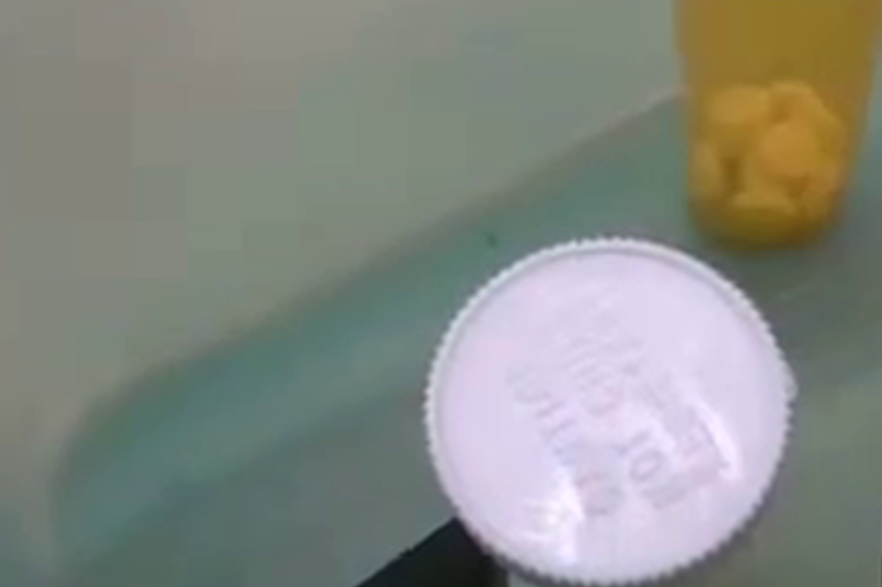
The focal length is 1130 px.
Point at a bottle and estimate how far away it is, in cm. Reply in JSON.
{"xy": [605, 432], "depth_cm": 8.8}
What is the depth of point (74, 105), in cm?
18.5
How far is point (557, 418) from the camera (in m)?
0.09
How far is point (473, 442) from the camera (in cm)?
8.8
